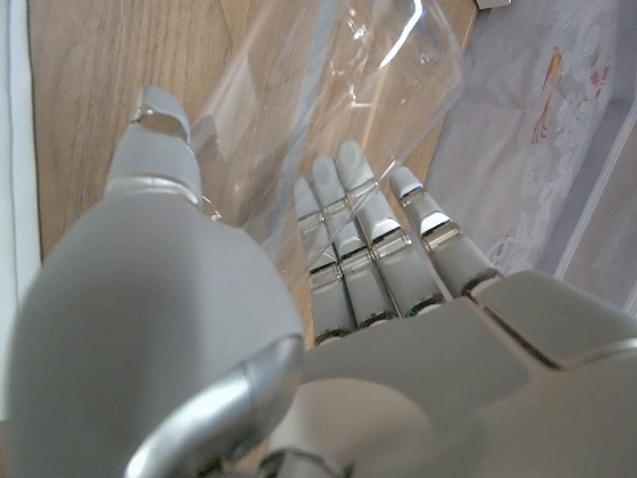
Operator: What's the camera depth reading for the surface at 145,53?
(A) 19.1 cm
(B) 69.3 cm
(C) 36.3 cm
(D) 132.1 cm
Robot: (A)
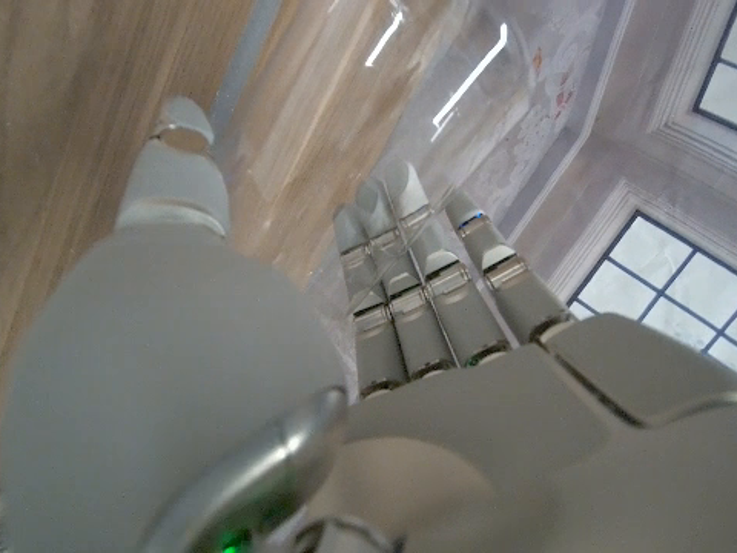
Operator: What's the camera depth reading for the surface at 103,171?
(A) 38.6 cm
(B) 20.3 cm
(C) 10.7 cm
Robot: (B)
